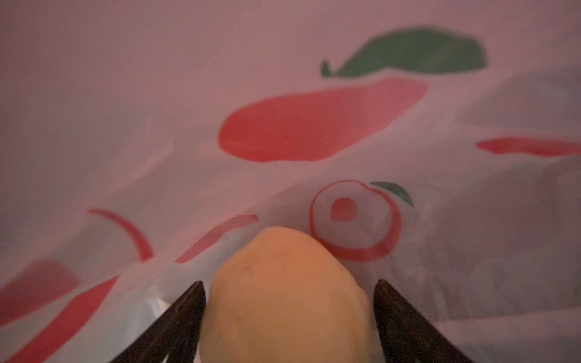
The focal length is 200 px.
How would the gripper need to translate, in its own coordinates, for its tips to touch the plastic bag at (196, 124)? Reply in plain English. Head 8.0 centimeters left, 4.4 centimeters up and 12.5 centimeters forward.
